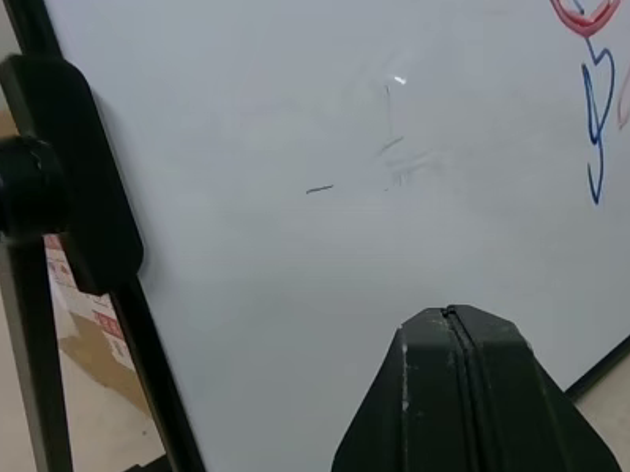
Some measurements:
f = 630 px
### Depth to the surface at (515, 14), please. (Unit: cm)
16.0 centimeters

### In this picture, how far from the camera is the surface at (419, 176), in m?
0.143 meters

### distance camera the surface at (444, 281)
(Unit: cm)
14.8 centimeters

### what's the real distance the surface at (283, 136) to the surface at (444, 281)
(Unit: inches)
2.1 inches

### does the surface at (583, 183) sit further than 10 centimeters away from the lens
Yes

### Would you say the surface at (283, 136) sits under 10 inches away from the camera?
Yes

